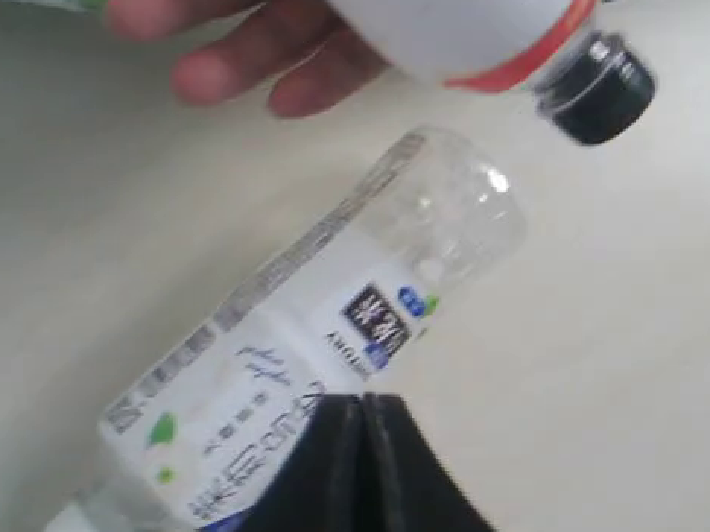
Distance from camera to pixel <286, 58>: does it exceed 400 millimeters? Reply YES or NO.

NO

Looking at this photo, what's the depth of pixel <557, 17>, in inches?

6.7 inches or so.

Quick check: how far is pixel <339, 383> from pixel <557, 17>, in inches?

Looks like 5.7 inches.

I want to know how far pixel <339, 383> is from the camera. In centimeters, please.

Roughly 26.4 centimeters from the viewpoint.

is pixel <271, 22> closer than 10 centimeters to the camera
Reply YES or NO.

NO

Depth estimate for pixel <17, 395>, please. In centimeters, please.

It's roughly 29.1 centimeters from the lens.

